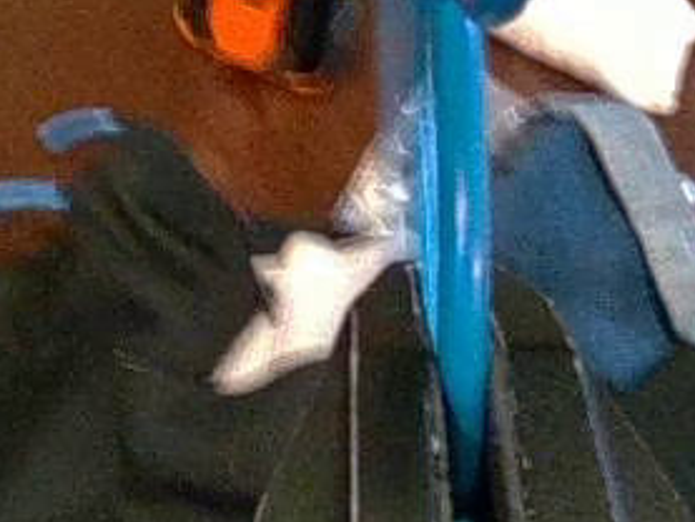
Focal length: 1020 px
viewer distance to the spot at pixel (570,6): 52.9 cm.
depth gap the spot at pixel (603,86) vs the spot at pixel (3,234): 14.0 cm.
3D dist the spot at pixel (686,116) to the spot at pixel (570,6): 8.8 cm.
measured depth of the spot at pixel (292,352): 25.0 cm.
